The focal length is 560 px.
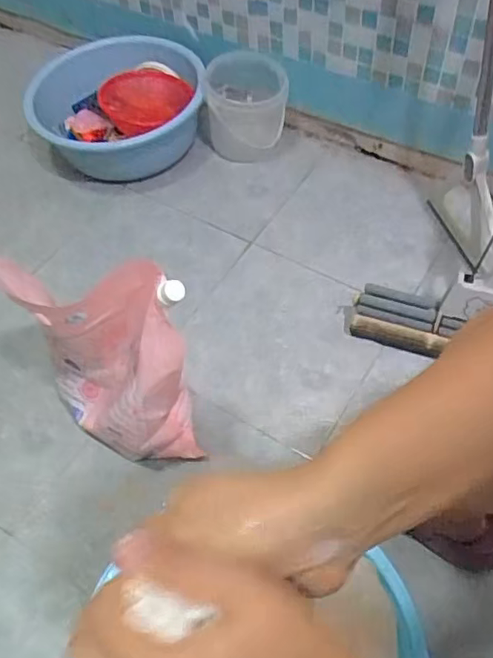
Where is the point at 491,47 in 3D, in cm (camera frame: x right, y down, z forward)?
(36.1, -41.3, 81.7)

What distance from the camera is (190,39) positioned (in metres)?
1.20

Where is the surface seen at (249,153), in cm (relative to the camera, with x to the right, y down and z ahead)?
(0.7, -35.8, 115.8)

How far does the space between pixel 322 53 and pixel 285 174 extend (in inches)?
8.94

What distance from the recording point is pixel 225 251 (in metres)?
1.05

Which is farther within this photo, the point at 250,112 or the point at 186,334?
the point at 250,112

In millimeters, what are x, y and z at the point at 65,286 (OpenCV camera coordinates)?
(-332, -77, 1047)

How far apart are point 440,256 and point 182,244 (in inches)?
18.68

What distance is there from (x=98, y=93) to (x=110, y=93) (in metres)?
0.03

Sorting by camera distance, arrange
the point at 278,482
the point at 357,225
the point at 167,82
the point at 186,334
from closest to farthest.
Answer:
1. the point at 278,482
2. the point at 186,334
3. the point at 357,225
4. the point at 167,82

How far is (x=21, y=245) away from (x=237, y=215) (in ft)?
1.45

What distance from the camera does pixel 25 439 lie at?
0.84 metres

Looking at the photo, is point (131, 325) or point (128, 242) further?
point (128, 242)

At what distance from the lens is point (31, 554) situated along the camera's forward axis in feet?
2.46

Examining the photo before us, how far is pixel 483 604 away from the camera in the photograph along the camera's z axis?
66.9cm

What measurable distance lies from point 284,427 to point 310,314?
209 millimetres

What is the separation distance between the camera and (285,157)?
1.15 m

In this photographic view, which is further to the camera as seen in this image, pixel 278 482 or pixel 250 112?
pixel 250 112

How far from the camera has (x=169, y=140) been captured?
1.10 meters

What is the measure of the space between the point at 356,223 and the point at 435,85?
269 millimetres

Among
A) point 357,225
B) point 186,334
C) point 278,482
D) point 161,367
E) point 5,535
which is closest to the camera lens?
point 278,482

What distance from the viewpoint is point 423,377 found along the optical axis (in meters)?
0.26

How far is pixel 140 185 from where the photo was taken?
1164 millimetres
